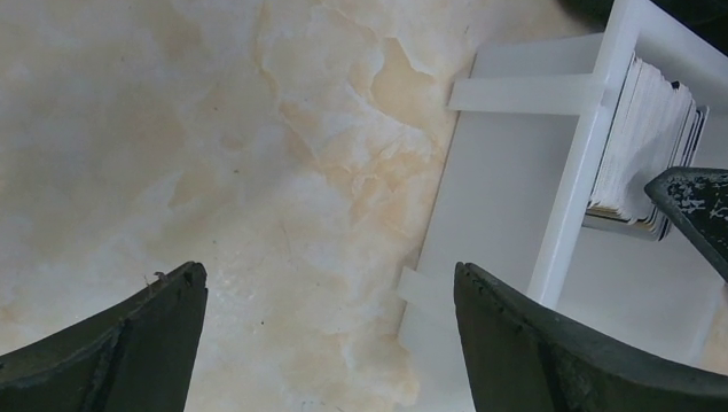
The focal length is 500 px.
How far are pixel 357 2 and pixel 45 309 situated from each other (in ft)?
0.536

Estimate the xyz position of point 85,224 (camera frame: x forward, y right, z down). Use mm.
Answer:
(163, -96, 6)

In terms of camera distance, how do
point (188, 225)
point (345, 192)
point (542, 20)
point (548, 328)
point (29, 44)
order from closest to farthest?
point (548, 328) → point (29, 44) → point (188, 225) → point (345, 192) → point (542, 20)

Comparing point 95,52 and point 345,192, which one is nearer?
point 95,52

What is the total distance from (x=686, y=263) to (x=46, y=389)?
0.849 ft

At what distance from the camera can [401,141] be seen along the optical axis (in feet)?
0.737

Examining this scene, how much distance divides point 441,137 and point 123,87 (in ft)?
0.458

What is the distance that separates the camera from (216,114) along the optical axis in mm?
179

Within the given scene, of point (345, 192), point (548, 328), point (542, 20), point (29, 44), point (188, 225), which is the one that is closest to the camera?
point (548, 328)

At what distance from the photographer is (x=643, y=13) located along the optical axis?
6.75 inches

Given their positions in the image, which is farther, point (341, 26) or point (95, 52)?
point (341, 26)

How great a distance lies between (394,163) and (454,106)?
1.54 inches

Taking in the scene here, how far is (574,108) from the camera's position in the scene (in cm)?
17.7

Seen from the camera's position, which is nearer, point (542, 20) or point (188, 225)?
point (188, 225)

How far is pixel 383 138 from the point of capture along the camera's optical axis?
0.219 m

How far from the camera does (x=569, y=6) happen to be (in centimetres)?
26.2

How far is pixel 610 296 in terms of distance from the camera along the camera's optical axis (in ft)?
0.869

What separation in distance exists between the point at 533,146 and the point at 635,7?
0.183ft

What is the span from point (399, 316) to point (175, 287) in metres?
0.148

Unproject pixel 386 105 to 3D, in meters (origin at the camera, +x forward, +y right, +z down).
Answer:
(0.217, 0.010, -0.044)

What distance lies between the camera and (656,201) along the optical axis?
17.6 centimetres

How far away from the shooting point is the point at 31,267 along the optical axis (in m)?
0.157

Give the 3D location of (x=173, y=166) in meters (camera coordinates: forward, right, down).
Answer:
(0.175, -0.069, -0.014)
